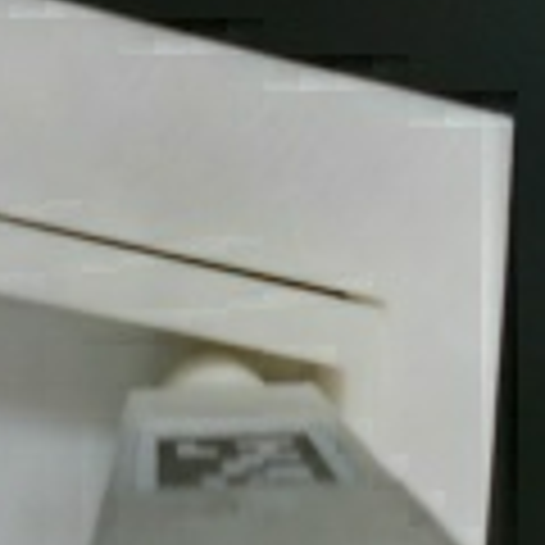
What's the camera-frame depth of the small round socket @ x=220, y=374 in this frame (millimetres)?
Estimated at 119 mm.
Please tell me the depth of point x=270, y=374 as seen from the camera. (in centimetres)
The depth is 12.0 cm.
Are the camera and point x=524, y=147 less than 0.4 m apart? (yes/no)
yes
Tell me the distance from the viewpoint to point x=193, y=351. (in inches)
Around 4.9 in.
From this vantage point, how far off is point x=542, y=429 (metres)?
I'd say 0.155 m.
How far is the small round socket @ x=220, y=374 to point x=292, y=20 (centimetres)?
Roughly 4.9 cm.
